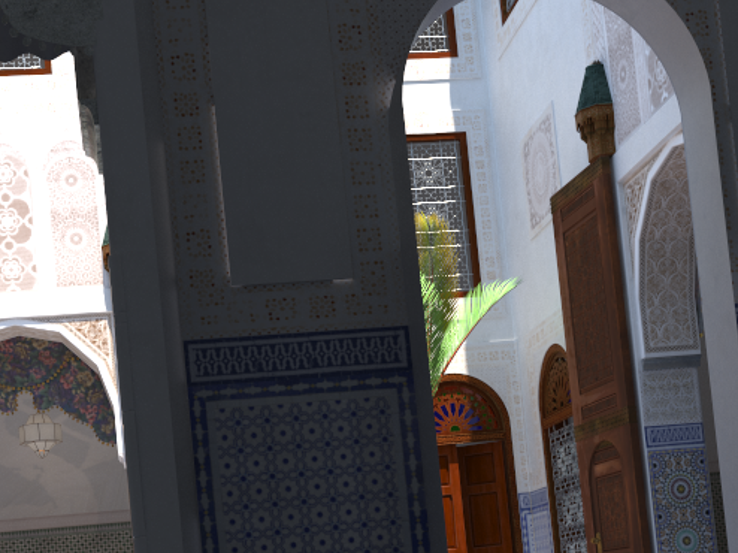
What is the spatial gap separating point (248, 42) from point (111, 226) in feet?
2.04

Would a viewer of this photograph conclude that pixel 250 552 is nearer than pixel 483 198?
Yes

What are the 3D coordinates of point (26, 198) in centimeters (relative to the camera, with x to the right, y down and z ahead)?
(-191, -43, 745)

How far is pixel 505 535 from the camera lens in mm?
7462

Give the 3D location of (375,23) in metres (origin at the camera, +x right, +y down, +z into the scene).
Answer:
(0.01, -0.52, 2.95)

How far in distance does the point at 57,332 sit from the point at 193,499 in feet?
16.0

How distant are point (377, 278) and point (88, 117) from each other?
672mm

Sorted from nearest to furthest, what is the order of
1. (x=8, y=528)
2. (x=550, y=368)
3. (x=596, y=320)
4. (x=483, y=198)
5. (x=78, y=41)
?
(x=78, y=41) < (x=596, y=320) < (x=550, y=368) < (x=483, y=198) < (x=8, y=528)

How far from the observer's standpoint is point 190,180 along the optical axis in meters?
2.79

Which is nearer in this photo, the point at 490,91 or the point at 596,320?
the point at 596,320

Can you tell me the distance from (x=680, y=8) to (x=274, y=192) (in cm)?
100

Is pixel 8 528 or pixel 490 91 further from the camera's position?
pixel 8 528

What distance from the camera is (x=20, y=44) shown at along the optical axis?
355cm

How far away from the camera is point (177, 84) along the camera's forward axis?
2.84 m

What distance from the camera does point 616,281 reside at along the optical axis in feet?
19.7

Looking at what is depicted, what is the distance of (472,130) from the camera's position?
801 cm

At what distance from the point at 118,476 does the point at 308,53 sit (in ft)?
22.8

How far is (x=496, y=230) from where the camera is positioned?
7876 mm

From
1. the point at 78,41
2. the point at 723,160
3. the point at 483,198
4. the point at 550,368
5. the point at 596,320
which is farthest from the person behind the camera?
the point at 483,198

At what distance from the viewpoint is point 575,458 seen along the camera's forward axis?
22.4ft

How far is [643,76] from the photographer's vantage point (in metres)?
5.86

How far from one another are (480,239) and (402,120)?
16.8 feet

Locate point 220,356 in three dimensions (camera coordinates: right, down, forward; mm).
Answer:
(-305, 162, 2707)
